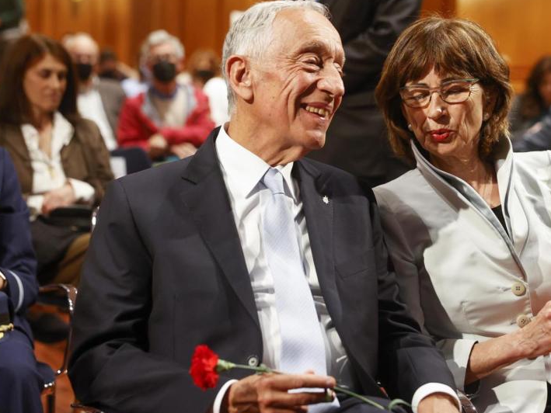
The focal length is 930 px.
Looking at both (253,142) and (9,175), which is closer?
(253,142)

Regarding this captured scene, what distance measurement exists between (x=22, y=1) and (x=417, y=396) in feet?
28.8

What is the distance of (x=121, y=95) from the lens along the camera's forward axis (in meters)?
7.07

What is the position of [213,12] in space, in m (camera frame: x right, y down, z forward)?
(-0.70, -2.20, 10.54)

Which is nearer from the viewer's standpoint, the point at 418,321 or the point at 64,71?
the point at 418,321

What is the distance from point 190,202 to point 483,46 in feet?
2.66

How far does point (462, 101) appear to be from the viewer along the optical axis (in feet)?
7.16

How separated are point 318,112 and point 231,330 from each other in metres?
0.51

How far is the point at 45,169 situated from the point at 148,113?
2.14 meters

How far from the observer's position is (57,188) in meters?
4.00

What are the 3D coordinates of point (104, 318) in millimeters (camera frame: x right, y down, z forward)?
(-341, 224, 1869)

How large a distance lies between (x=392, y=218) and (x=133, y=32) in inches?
362

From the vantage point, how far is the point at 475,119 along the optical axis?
222 centimetres

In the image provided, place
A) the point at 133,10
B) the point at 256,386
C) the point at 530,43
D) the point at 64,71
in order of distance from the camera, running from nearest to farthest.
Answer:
the point at 256,386
the point at 64,71
the point at 530,43
the point at 133,10

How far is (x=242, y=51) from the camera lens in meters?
2.05

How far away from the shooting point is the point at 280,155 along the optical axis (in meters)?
2.03

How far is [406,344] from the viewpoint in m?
1.96

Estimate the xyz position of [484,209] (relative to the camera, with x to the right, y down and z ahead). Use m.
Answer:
(0.49, 0.01, 2.16)

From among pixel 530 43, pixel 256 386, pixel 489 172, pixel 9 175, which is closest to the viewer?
pixel 256 386

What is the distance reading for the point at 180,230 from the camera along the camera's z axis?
191 cm

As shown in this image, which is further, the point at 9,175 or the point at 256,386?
the point at 9,175

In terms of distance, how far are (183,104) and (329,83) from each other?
4.29 meters

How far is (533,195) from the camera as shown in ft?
7.34
